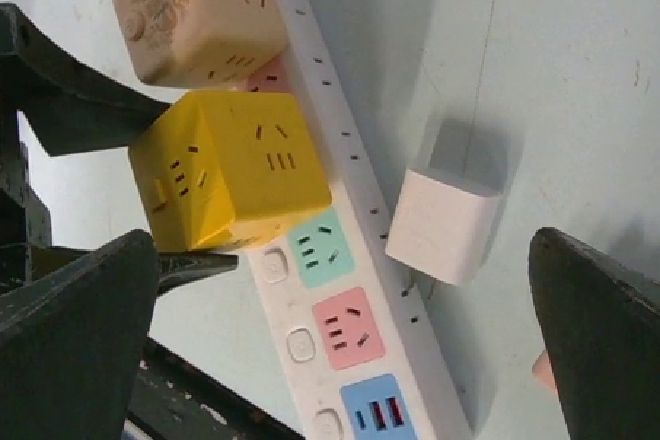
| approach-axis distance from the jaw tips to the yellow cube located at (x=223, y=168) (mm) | 78 |
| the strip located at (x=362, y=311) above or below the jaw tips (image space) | below |
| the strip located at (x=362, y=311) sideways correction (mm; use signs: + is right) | 10 |
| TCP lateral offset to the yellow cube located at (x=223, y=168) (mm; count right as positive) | -47 |
